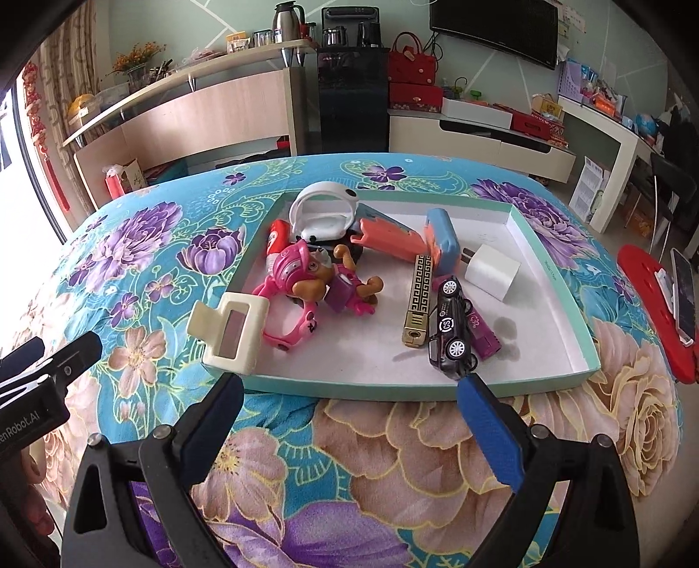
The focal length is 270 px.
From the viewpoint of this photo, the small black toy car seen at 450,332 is 159 millimeters away.
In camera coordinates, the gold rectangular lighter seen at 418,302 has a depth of 196 millimeters.
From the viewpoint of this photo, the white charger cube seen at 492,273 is 204 millimeters away.
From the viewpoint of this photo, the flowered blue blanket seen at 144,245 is 301 millimeters away.
